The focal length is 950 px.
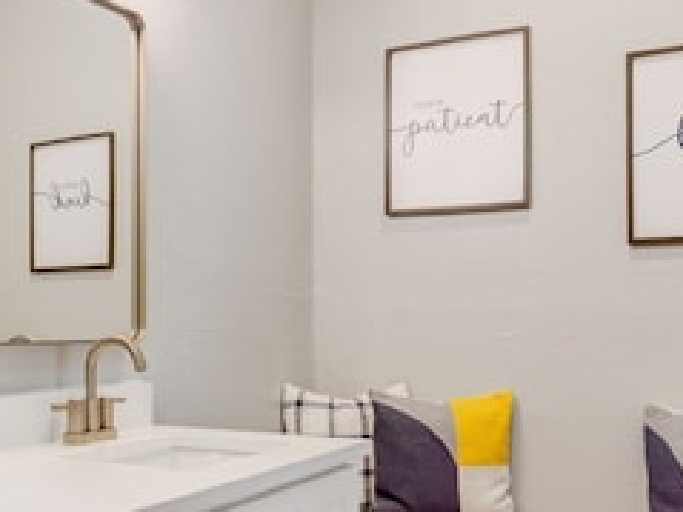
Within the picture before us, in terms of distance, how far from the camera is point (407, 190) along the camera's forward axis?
3.15 m

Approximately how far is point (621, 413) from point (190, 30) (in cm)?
161

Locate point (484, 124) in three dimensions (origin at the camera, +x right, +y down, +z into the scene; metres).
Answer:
(0.41, -0.39, 3.08)

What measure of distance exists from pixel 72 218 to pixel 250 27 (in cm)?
108

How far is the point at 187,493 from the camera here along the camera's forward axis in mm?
1345

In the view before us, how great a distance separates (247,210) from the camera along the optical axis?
2.82m

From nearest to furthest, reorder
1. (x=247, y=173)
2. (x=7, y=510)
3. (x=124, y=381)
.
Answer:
(x=7, y=510), (x=124, y=381), (x=247, y=173)

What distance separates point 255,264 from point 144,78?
2.49ft

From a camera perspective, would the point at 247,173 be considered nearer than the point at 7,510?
No

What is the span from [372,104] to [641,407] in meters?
1.22

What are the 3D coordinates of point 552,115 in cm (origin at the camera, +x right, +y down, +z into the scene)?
(59, -40, 302)

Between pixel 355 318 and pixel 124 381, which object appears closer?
pixel 124 381

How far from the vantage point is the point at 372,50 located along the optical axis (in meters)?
3.23

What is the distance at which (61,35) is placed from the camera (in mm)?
2005

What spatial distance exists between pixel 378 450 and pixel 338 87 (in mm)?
1205

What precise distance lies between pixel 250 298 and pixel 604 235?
3.35ft

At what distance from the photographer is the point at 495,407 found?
2945mm

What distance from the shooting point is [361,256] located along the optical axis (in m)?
3.20

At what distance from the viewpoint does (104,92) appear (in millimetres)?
2155

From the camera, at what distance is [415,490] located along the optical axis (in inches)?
111

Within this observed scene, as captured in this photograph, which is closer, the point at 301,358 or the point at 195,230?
the point at 195,230

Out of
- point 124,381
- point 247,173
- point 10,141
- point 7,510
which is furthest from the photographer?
point 247,173

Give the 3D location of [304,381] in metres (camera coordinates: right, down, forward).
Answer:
(-0.13, 0.42, 3.17)
